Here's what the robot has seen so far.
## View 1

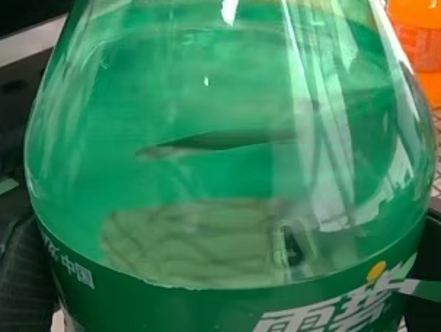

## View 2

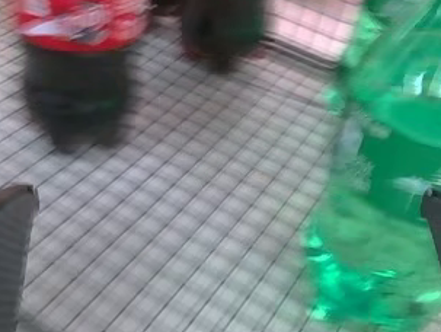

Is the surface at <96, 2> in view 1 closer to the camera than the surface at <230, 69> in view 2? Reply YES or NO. YES
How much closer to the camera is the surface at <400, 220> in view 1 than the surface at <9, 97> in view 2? 10.3 inches
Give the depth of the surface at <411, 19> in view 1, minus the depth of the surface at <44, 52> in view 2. 6.0 inches
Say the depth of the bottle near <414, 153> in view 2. approximately 7.1 inches
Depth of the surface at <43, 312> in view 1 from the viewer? approximately 3.1 inches
